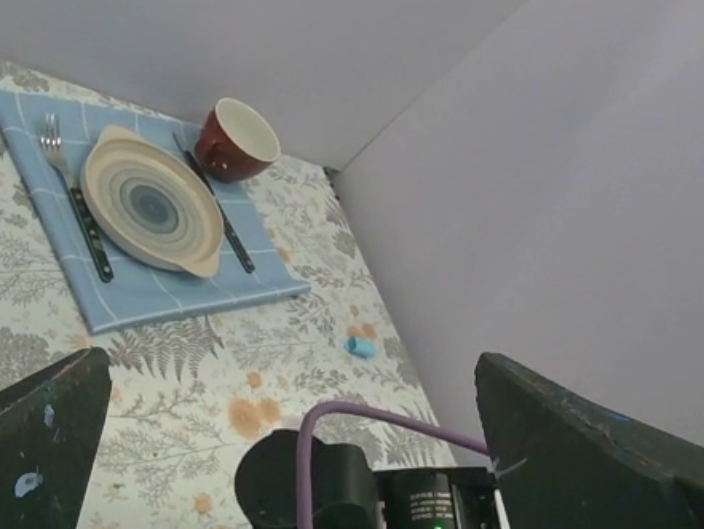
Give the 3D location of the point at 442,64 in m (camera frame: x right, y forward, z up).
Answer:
(0.147, 1.054, 0.326)

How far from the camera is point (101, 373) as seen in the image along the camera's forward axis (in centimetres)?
14.1

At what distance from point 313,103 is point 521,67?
0.322 m

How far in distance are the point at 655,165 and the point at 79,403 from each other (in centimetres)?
86.7

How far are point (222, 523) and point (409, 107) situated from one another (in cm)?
77.6

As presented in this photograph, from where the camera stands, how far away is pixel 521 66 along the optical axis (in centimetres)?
98.8

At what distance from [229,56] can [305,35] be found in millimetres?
113

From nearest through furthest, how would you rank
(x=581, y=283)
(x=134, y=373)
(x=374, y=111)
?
(x=134, y=373) → (x=581, y=283) → (x=374, y=111)

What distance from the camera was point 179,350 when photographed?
0.651 m

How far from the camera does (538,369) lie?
0.904 m

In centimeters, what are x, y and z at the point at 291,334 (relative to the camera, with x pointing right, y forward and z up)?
(-7.9, 80.2, -9.1)

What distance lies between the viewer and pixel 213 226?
784 millimetres

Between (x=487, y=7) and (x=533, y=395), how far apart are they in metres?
0.973

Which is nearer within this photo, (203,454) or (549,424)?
(549,424)

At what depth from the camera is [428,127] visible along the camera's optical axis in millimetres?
1079

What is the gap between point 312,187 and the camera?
1.075 meters

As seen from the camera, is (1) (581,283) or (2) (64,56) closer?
(2) (64,56)

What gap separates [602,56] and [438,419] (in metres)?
0.578

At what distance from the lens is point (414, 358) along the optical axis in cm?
103.0

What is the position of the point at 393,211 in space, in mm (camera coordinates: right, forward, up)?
(70, 1100, 90)

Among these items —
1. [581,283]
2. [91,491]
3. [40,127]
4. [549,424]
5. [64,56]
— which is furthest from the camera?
[581,283]

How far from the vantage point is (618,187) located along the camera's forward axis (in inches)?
34.43

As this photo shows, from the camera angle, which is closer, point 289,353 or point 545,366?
point 289,353
